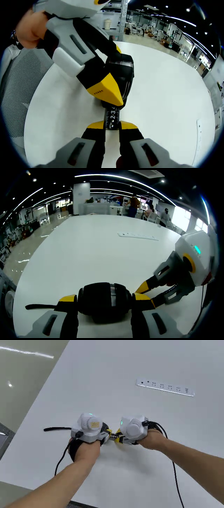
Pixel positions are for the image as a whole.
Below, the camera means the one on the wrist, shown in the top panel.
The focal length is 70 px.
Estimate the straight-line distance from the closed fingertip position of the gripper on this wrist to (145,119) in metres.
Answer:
0.063

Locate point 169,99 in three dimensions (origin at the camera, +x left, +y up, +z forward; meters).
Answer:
(-0.157, -0.036, 0.163)

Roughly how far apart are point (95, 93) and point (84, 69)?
0.029 m

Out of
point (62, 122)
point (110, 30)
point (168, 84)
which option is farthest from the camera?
point (110, 30)

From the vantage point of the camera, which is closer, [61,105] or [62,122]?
[62,122]

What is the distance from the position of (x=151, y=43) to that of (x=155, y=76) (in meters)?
3.867

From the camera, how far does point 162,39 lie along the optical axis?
298.3cm

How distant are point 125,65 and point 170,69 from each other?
0.296 meters

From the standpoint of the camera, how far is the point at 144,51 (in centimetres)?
31.8

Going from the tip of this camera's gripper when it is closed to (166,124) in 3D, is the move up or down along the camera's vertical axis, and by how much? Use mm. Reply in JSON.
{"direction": "down", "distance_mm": 26}

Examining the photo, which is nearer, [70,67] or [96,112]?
[70,67]

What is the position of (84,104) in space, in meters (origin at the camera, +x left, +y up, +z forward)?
(0.060, -0.038, 0.141)

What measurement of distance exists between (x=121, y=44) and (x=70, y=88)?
32.7cm

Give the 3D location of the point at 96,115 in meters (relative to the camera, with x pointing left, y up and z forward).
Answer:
(0.033, -0.055, 0.131)

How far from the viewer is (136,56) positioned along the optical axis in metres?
0.275

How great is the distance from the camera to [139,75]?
207 millimetres

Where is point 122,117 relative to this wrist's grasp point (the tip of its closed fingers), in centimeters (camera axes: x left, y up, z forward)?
(-1.2, 0.3, 0.7)

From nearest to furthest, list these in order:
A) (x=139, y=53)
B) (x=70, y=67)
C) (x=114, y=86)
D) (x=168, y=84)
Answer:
(x=70, y=67), (x=114, y=86), (x=168, y=84), (x=139, y=53)

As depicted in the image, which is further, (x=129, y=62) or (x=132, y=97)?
(x=132, y=97)

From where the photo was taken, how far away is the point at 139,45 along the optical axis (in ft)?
1.201

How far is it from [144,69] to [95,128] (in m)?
0.222

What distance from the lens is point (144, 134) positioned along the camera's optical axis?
112 millimetres

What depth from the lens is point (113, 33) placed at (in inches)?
26.78

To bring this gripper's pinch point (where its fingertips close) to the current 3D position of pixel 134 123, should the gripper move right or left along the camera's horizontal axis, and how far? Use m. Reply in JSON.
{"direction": "right", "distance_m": 0.035}

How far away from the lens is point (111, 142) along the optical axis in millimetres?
102

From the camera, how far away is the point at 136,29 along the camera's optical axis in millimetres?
3208

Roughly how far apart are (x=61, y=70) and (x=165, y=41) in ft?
15.978
